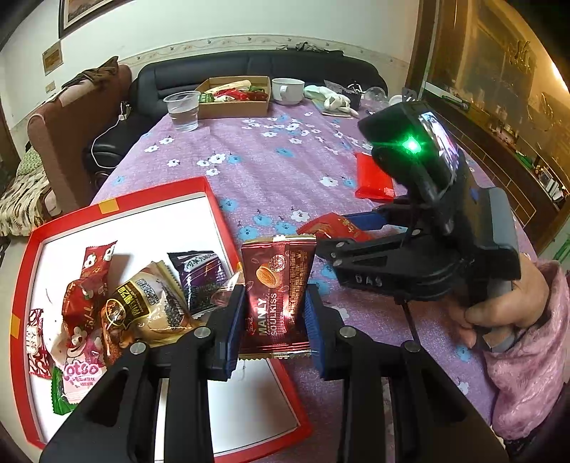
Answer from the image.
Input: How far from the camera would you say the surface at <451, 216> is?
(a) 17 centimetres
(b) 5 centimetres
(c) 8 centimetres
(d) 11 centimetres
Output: (c)
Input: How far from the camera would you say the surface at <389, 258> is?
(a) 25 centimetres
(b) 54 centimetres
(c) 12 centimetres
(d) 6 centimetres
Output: (c)
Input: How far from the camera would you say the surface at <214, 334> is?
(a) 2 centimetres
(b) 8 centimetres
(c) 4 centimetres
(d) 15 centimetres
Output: (b)
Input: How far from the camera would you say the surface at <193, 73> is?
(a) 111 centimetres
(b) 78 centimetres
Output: (a)
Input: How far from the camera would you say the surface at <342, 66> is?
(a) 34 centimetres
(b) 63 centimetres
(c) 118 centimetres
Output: (c)
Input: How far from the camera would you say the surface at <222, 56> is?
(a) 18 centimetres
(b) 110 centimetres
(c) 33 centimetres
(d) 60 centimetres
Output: (b)
